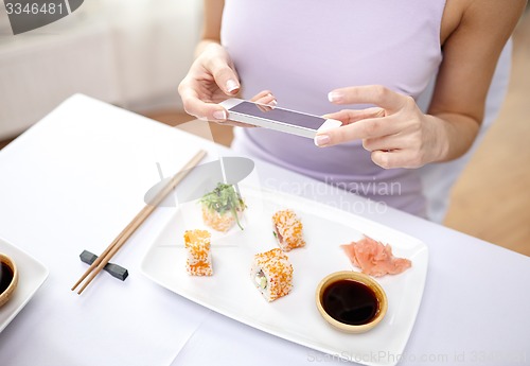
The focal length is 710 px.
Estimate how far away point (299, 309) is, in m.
0.71
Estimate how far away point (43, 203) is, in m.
0.79
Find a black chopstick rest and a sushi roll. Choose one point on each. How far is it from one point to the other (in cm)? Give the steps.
Black chopstick rest: pixel (107, 267), depth ≈ 73.0 cm
Sushi roll: pixel (272, 274), depth ≈ 70.0 cm
Gap across the image ≈ 16.9 cm
Depth gap = 73.0 - 70.0 = 3.0 cm
Straight-line distance = √(gap across the image² + depth gap²) = √(16.9² + 3.0²) = 17.2 cm
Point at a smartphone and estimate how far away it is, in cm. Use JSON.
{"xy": [277, 118], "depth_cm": 68.8}
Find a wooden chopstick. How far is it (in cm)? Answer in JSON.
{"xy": [136, 223], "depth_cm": 77.3}
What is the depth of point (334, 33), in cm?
79.2
